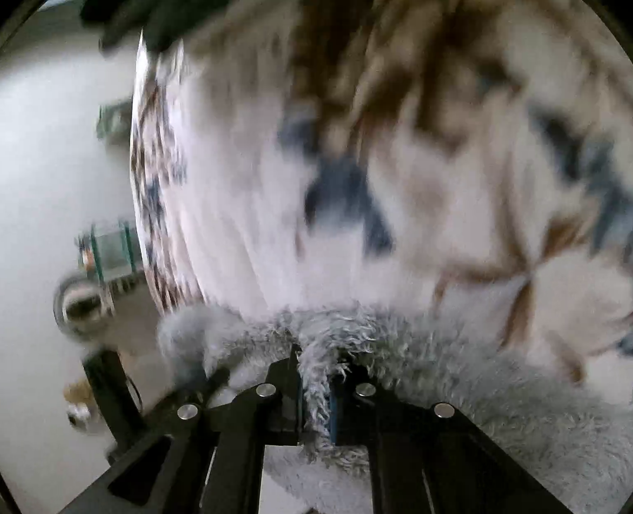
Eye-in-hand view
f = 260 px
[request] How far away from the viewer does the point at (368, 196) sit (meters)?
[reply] 0.154 m
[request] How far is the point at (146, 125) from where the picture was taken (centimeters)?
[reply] 40.1 cm
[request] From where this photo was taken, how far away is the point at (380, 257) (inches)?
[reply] 6.4 in
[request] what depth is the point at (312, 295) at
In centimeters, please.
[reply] 21.0 cm
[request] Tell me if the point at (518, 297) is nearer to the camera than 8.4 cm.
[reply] no
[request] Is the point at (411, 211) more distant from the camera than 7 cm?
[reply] yes
